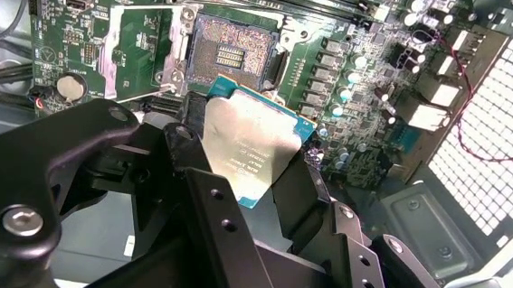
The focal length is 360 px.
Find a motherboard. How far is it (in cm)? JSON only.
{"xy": [330, 29], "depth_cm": 25.2}
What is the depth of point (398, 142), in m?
0.298
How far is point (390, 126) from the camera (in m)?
0.294
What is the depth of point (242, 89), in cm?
13.8
